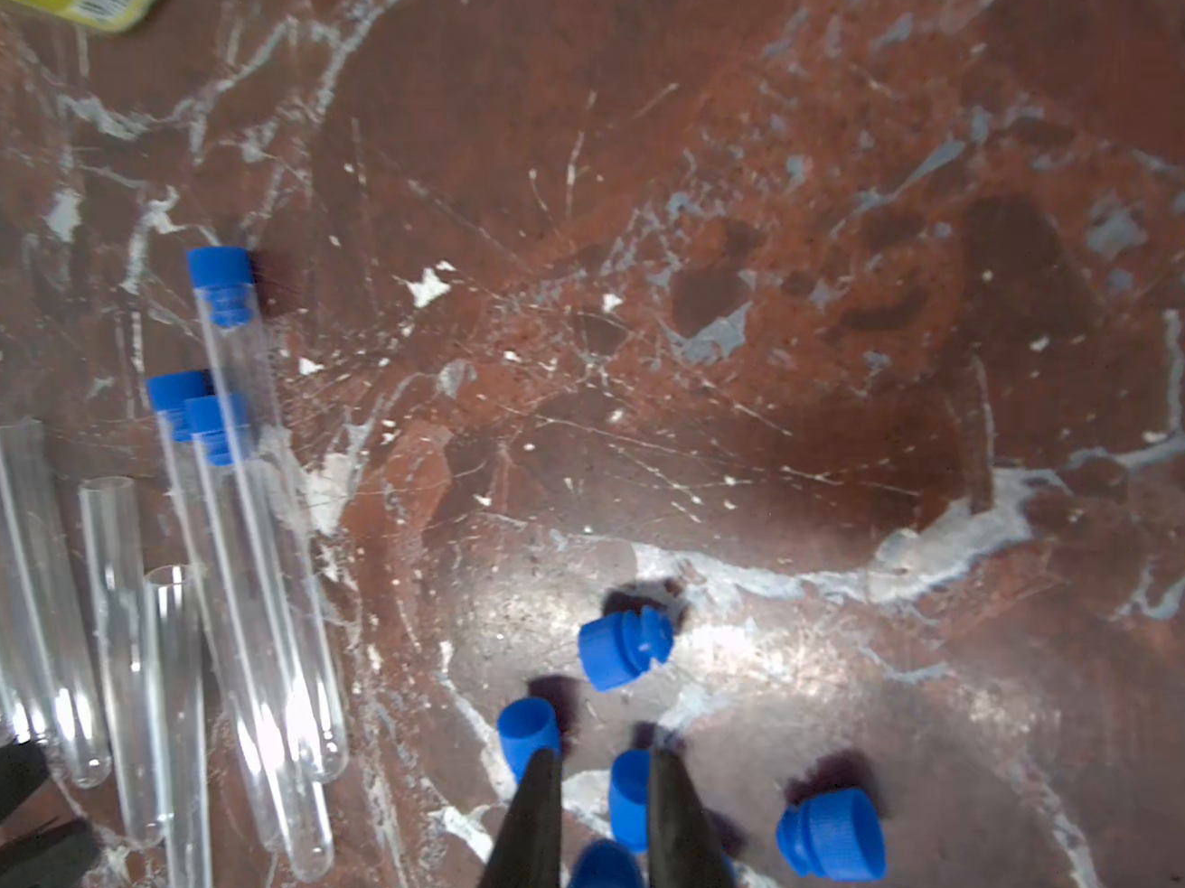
Query: How long is the blue stopper @ 828,831 at its longest point (cm)?
Result: 2.3
Query: Compute the depth of the bright-blue plastic stopper @ 526,722 in camera coordinates. Give it in cm.
Result: 16.1
Query: how far away is the test tube @ 105,496 from the camera in this shot
Give it in cm.
Result: 23.2
Query: how far the test tube @ 105,496 from the bright-blue plastic stopper @ 526,722
Give it in cm.
Result: 18.9
Query: Camera distance of the blue stopper @ 828,831 (cm)?
Result: 13.1
